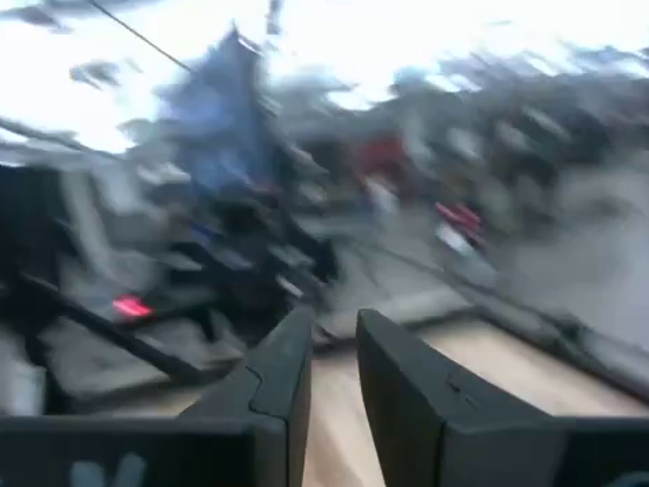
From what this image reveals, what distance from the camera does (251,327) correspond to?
2.451 feet

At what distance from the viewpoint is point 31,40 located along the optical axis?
105.47 inches

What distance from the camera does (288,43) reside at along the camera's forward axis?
3.72 metres

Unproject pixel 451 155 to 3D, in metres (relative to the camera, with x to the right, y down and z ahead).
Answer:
(1.141, -0.800, 4.184)

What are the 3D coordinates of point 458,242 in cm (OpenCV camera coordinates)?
(107.8, -1.0, 374.9)

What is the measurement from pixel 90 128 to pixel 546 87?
3.94m

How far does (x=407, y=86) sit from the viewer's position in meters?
4.02

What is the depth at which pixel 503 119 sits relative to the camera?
425.1 cm

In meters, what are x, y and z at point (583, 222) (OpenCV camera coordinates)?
(2.510, -0.200, 4.549)

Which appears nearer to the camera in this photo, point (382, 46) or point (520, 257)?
point (382, 46)

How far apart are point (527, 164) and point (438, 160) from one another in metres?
0.88

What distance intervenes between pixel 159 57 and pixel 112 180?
867 millimetres

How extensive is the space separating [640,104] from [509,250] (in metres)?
2.26

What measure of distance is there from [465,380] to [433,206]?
166.49 inches

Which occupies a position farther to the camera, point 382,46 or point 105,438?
point 382,46

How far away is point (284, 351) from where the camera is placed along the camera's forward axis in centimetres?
8.2

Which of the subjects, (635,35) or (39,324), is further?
(635,35)

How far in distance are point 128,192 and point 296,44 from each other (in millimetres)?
1884

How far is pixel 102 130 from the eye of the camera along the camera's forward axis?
2.84 metres

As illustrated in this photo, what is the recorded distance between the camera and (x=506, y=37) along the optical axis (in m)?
4.16

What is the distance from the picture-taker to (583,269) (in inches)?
147.37

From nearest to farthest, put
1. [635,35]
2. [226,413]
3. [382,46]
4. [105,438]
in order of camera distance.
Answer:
[105,438] → [226,413] → [382,46] → [635,35]

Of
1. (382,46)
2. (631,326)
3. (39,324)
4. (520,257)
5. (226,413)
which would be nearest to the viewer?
(226,413)
